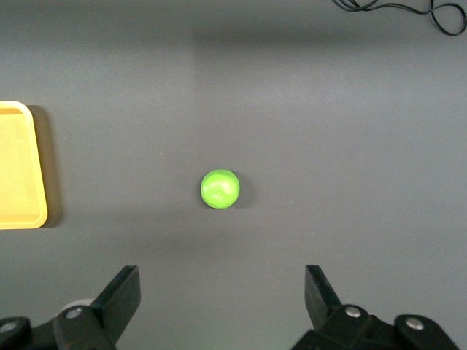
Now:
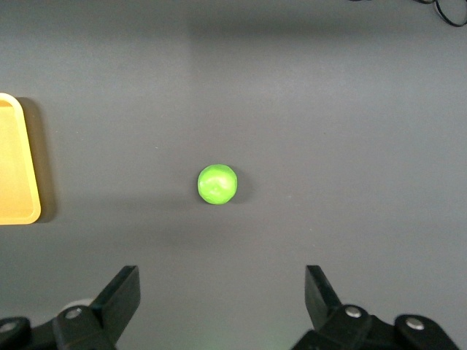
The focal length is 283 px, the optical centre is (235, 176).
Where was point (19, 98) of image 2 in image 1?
[29, 106]
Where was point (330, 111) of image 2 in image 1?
[331, 117]
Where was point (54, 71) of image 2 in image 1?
[63, 79]
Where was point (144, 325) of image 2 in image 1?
[147, 330]
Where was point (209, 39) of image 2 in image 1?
[212, 49]
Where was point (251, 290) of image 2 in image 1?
[253, 295]
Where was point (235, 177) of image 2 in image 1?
[237, 182]
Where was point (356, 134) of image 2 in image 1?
[356, 140]
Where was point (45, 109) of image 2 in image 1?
[54, 116]
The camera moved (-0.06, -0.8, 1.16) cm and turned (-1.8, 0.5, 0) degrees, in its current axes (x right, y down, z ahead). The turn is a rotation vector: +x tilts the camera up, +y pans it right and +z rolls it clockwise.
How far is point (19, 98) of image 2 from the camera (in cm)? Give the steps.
In image 1: (29, 106)
Lens distortion: small
Corrected for the turn = (29, 106) rotated by (1.8, -0.5, 0) degrees = (23, 96)
Shift in x = 23 − 19 = 4 px, too small to triangulate
Estimated depth ≈ 56.6 cm
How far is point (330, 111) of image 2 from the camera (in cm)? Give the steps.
In image 1: (331, 117)
Lens distortion: small
Corrected for the turn = (331, 117) rotated by (1.8, -0.5, 0) degrees = (329, 108)
Shift in y = 108 − 111 = -3 px, too small to triangulate
Estimated depth ≈ 56.4 cm
